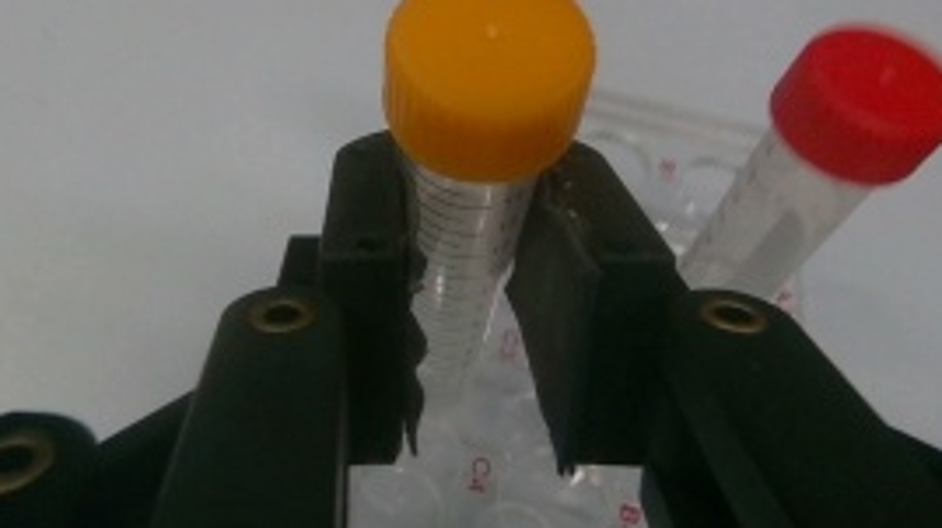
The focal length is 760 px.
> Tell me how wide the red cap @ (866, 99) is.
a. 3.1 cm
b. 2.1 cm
b
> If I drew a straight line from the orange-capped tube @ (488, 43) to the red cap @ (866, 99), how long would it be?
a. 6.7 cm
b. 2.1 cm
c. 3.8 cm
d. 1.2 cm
a
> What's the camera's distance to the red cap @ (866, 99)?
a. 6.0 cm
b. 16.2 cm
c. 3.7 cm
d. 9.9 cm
d
